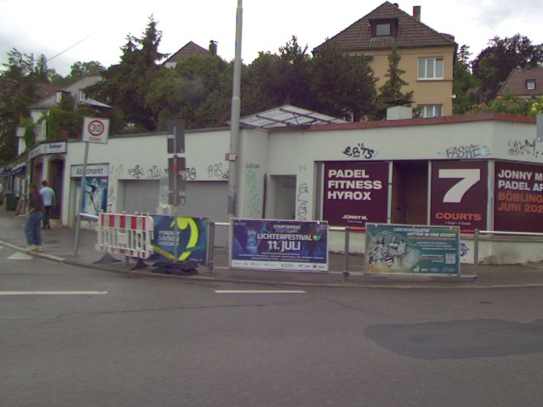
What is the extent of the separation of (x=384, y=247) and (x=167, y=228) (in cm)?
428

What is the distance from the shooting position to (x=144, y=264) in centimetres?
1074

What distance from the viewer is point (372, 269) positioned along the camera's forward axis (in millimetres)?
10298

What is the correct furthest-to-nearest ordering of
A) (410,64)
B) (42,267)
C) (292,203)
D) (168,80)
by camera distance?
(410,64) > (168,80) > (292,203) > (42,267)

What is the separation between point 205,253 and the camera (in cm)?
1049

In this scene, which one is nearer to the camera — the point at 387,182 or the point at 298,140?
the point at 387,182

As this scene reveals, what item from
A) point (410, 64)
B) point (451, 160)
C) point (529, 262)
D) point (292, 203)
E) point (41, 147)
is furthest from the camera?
point (410, 64)

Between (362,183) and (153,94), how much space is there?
14.4m

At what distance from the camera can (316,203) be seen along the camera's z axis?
15.8 meters

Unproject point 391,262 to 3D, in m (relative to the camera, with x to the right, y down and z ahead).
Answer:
(2.25, 1.05, 10.31)

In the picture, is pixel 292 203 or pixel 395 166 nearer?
pixel 395 166

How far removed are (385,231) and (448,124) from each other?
4.74 m

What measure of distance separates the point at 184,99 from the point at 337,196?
12.4 meters

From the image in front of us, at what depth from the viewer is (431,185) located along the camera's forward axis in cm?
1400

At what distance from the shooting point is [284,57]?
21.9m

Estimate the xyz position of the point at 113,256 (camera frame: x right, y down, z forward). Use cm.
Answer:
(-364, 116, 1255)

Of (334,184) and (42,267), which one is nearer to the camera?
(42,267)

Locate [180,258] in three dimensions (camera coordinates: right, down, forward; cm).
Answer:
(-176, 101, 1053)

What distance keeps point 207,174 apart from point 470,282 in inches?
353

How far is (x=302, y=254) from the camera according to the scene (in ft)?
33.6

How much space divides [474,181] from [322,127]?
4423 mm

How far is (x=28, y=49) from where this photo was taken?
72513 millimetres

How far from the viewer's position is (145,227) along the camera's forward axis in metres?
10.8
